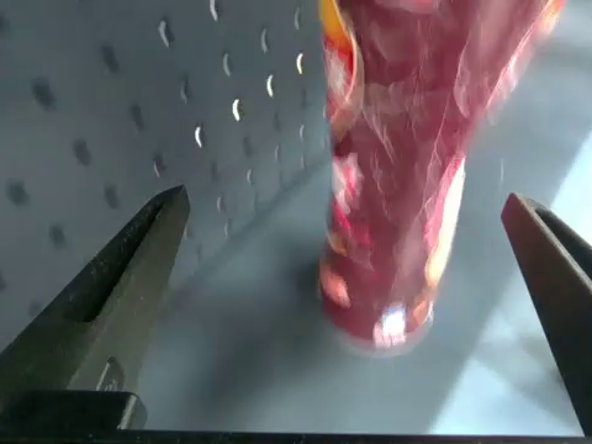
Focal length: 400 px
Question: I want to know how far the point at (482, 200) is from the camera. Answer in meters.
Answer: around 0.280 m

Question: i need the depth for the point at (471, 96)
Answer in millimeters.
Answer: around 102 mm

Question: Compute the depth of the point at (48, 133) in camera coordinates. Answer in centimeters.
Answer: around 12.7 cm

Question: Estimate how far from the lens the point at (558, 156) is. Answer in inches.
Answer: around 12.1 in

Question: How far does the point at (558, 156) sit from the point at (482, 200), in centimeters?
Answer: around 8.7 cm

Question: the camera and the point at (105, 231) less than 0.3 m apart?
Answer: yep

